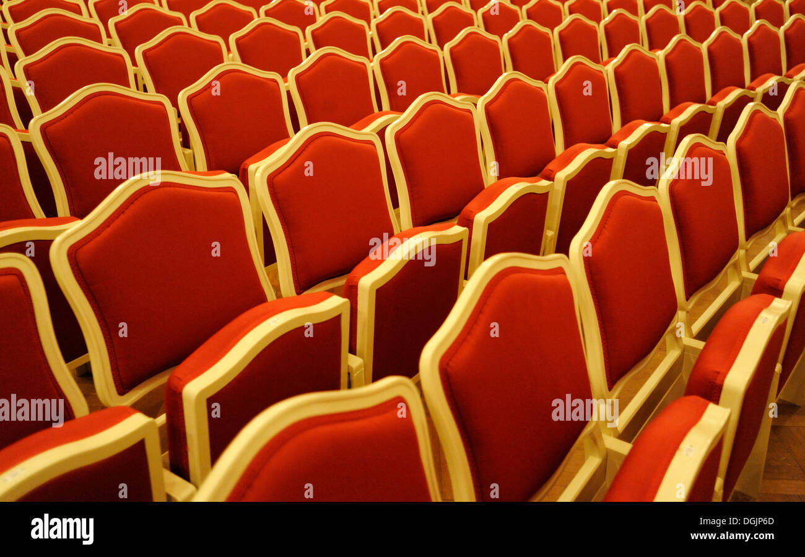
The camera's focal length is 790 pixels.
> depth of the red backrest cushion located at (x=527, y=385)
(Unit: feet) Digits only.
4.8
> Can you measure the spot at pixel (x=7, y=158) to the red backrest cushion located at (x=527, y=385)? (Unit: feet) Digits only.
5.0
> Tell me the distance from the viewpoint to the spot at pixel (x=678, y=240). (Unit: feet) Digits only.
6.9
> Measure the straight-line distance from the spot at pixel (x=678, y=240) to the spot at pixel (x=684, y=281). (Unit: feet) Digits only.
0.4
